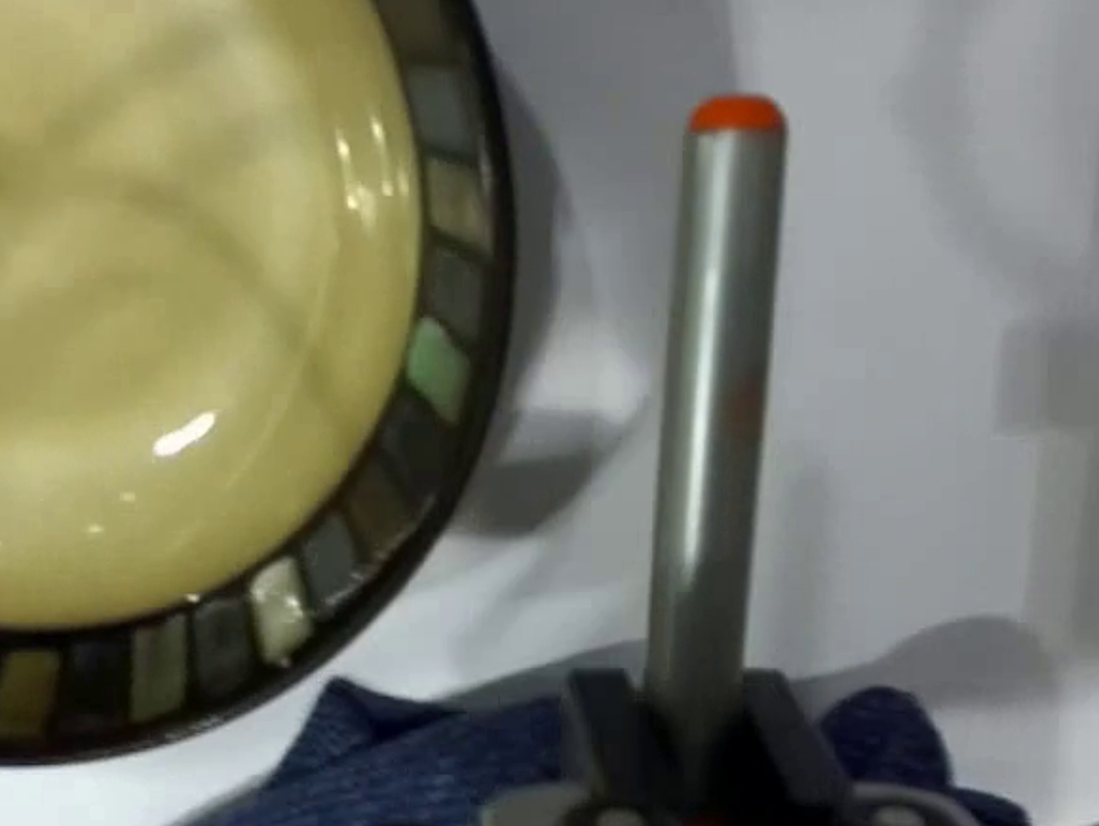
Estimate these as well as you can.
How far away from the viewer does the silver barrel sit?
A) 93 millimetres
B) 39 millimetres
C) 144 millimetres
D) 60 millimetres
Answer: C
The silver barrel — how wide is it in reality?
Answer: 11 millimetres
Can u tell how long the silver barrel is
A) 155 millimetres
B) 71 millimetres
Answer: B
